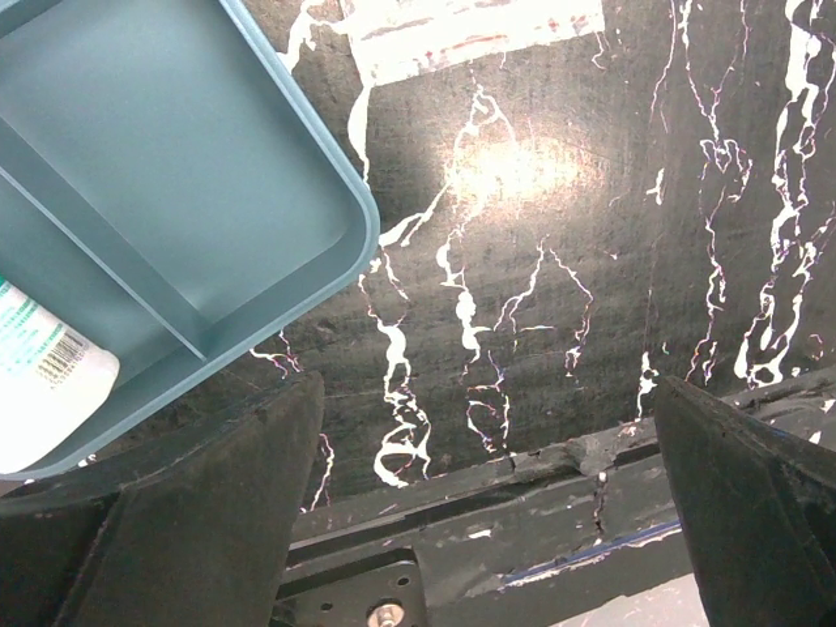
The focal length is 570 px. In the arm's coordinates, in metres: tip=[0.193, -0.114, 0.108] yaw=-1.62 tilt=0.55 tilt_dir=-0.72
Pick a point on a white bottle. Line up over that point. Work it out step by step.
White bottle: at (34, 375)
Where the gripper would land: (407, 267)
Offset right in the image: about -0.118 m
Offset up in the image: about -0.004 m
Image right, in the arm's axes = (cos(yaw), sin(yaw)) = (cos(-1.62), sin(-1.62)) = (-0.049, -0.999)
Image up, in the arm's axes = (-sin(yaw), cos(yaw)) = (0.999, -0.049)
Move = offset right * image right + offset up * image up = -0.118 * (-0.049, -0.999) + (-0.004) * (0.999, -0.049) = (0.002, 0.118) m
Target = tip + move = (0.193, -0.114) + (0.002, 0.118) = (0.195, 0.004) m
Length of the move = sqrt(0.002^2 + 0.118^2) = 0.118 m
Lined up already (within 0.02 m)? 0.118 >= 0.02, so no
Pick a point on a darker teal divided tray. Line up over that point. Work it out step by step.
Darker teal divided tray: at (161, 196)
Where the gripper would land: (407, 267)
Offset right in the image: about -0.081 m
Offset up in the image: about 0.036 m
Image right, in the arm's axes = (cos(yaw), sin(yaw)) = (cos(-1.62), sin(-1.62)) = (-0.049, -0.999)
Image up, in the arm's axes = (-sin(yaw), cos(yaw)) = (0.999, -0.049)
Move = offset right * image right + offset up * image up = -0.081 * (-0.049, -0.999) + 0.036 * (0.999, -0.049) = (0.040, 0.079) m
Target = tip + move = (0.193, -0.114) + (0.040, 0.079) = (0.233, -0.035) m
Length of the move = sqrt(0.040^2 + 0.079^2) = 0.089 m
Lined up already (within 0.02 m)? 0.089 >= 0.02, so no
